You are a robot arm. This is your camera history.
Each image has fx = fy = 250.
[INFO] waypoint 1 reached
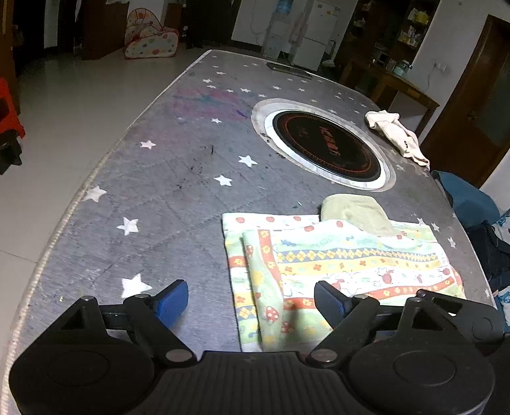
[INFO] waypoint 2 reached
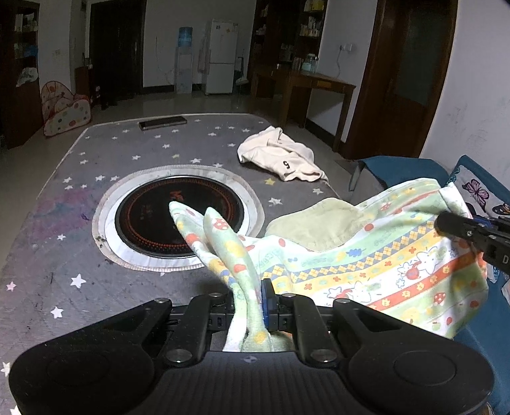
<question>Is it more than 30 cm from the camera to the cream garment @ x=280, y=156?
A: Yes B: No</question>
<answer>A</answer>
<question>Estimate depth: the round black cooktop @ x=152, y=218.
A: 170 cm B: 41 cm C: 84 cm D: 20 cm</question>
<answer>B</answer>
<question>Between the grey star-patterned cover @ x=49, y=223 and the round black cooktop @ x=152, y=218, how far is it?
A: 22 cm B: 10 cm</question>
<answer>A</answer>
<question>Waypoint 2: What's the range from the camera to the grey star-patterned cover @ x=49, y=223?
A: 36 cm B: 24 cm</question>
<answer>A</answer>
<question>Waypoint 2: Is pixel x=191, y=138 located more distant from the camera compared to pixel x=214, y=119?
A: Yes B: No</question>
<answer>B</answer>
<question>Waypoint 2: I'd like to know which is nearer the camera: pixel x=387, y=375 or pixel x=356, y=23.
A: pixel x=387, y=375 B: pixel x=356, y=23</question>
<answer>A</answer>
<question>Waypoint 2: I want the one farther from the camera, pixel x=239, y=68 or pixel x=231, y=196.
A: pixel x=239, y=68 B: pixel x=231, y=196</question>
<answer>A</answer>
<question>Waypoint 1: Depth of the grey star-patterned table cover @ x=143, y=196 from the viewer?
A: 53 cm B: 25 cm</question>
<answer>B</answer>
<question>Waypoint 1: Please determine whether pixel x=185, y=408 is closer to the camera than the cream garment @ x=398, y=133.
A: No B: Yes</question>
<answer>B</answer>
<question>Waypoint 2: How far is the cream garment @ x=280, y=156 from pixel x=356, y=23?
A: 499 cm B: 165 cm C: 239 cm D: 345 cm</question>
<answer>C</answer>
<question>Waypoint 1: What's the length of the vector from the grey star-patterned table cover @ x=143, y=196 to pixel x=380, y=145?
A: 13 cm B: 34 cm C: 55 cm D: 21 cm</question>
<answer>C</answer>
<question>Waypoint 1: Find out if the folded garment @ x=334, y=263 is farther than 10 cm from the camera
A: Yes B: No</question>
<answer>A</answer>
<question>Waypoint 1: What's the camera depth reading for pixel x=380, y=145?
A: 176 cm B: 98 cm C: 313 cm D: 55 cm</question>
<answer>D</answer>
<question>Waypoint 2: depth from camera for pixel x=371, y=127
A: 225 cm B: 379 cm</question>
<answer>A</answer>
